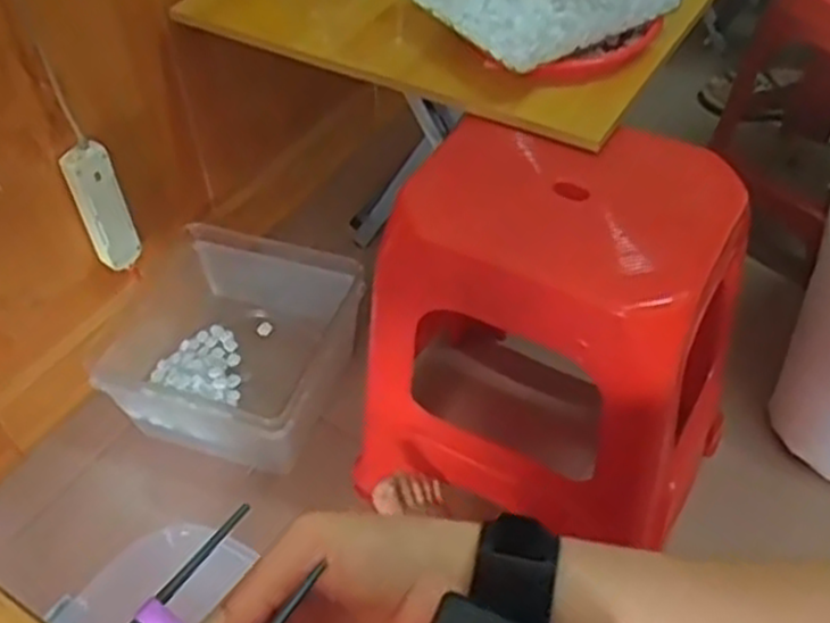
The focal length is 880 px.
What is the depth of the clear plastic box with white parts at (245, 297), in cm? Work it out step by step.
Opposite edges: (135, 309), (339, 373)
Physical size ≈ 31.6 cm
Apparent size = √((339 − 135)² + (373 − 309)²) = 214 px
Distance = focal length × physical size ÷ apparent size = 880 × 31.6 ÷ 214 = 129.9 cm
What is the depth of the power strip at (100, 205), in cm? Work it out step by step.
Opposite edges: (77, 144), (127, 269)
Physical size ≈ 18.2 cm
Apparent size = √((127 − 77)² + (269 − 144)²) = 135 px
Distance = focal length × physical size ÷ apparent size = 880 × 18.2 ÷ 135 = 118.6 cm
